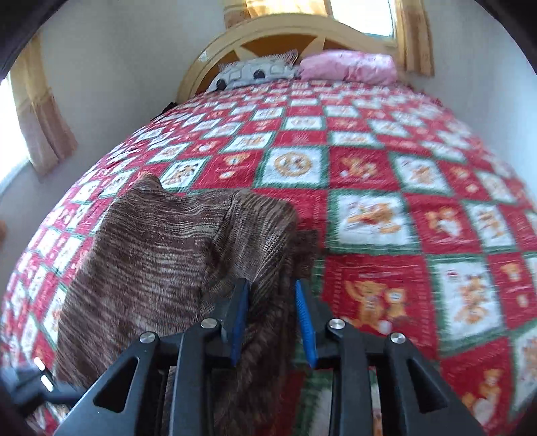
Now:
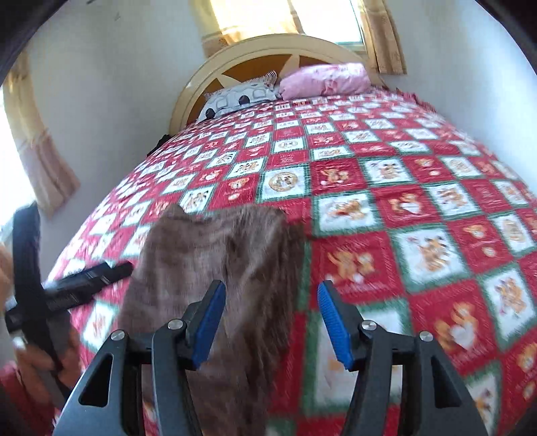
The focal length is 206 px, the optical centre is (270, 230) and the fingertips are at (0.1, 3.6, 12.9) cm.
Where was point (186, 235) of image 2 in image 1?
[153, 220]
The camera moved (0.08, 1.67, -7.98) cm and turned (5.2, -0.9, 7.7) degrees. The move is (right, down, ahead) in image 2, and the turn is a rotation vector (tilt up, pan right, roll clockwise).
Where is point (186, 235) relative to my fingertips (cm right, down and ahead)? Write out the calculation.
Match in image 1: (153, 220)
Lens distortion: too large to triangulate
Estimated depth: about 25.4 cm
Right of the camera: about -10.9 cm
Down from the camera: about 0.6 cm
Offset = (right, down, depth) - fingertips = (-10.9, 0.6, 25.4) - (0.1, 3.6, 12.9) = (-11.0, -3.0, 12.5) cm
Between the fingers? no
